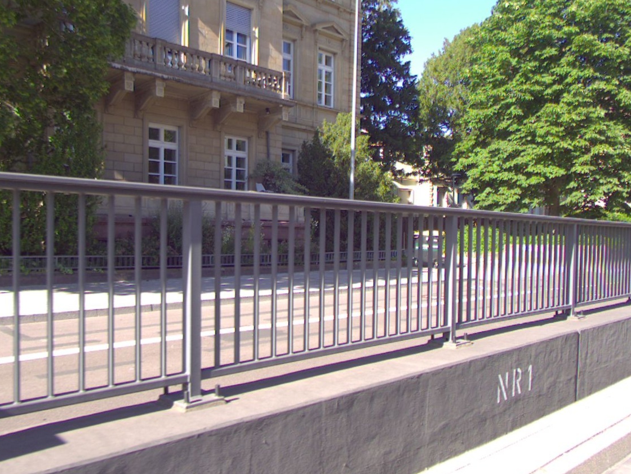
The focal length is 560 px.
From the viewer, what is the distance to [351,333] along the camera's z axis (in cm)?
770

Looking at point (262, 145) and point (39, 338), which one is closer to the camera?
point (39, 338)

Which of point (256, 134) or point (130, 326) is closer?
point (130, 326)

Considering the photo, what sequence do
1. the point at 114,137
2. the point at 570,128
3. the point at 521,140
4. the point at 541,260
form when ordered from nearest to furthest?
the point at 541,260 < the point at 114,137 < the point at 570,128 < the point at 521,140

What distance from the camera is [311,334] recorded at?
7.58 metres

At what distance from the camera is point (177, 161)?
17.3 metres

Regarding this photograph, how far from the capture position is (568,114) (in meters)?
23.6

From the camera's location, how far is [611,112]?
29.3 m

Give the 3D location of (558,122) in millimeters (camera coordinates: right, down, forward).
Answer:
(10036, -4580, 25061)

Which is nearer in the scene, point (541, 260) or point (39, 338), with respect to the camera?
point (541, 260)

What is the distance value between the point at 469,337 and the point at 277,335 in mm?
2614

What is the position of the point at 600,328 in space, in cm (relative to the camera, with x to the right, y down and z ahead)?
(267, 83, 565)

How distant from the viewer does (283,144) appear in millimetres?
21973

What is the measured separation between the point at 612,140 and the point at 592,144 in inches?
43.4

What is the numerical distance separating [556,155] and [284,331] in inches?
866

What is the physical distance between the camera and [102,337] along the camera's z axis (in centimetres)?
683

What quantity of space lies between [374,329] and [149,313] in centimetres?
361

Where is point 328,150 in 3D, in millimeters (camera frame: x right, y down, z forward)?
(406, -3018, 20740)

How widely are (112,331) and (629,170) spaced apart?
23464 mm

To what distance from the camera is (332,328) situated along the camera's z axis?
813 centimetres

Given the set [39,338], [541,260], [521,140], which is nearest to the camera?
[541,260]

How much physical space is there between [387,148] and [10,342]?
83.3 feet

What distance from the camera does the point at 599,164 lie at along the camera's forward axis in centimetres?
2385
